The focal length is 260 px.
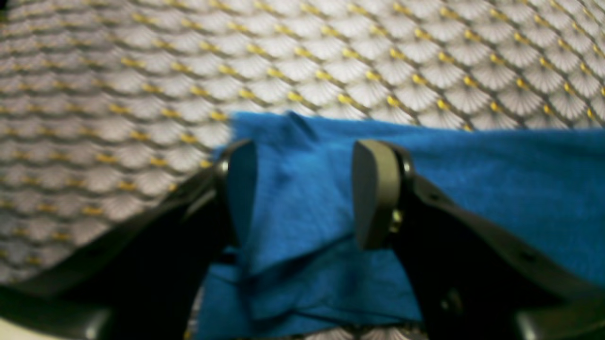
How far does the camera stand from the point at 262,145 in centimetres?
18.4

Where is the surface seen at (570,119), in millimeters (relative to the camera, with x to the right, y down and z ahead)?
(192, -38, 184)

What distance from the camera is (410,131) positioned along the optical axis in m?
0.185

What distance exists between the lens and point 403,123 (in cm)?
19.0

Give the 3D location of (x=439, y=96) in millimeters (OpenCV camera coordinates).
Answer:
(99, -57, 192)

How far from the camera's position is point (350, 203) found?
0.581 feet

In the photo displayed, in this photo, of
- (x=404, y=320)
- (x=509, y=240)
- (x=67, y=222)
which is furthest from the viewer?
(x=67, y=222)

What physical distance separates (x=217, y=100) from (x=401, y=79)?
0.471 feet

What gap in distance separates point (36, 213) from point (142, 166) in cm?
8.8

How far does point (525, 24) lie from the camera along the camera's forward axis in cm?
19.8

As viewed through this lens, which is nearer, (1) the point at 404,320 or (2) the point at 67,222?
(1) the point at 404,320

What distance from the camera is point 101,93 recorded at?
0.205m

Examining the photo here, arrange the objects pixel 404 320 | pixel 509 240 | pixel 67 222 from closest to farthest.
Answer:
pixel 509 240, pixel 404 320, pixel 67 222

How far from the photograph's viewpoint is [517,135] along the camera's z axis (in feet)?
0.588

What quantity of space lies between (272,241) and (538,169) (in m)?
0.192

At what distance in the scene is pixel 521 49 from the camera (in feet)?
0.640

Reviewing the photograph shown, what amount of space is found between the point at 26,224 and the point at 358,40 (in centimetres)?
29.0

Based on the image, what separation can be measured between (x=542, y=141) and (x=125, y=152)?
305 millimetres

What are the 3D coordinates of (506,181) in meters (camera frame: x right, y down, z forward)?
(0.140, 0.006, 0.179)

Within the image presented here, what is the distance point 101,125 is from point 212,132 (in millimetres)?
90

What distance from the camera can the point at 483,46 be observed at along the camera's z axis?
0.646 ft

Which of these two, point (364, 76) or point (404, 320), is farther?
point (364, 76)
